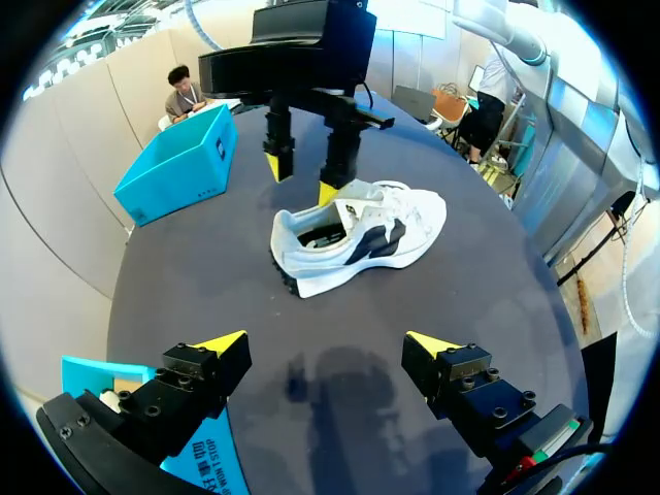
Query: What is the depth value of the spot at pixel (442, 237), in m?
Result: I'd say 0.348 m.
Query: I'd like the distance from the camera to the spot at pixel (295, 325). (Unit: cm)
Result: Roughly 28.6 cm.
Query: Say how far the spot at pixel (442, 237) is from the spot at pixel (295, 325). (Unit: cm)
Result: The distance is about 28.5 cm.
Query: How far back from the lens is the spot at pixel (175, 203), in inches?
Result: 17.3 in.
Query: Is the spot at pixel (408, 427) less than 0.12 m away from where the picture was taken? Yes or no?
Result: no
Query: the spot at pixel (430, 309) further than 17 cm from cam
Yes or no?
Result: yes
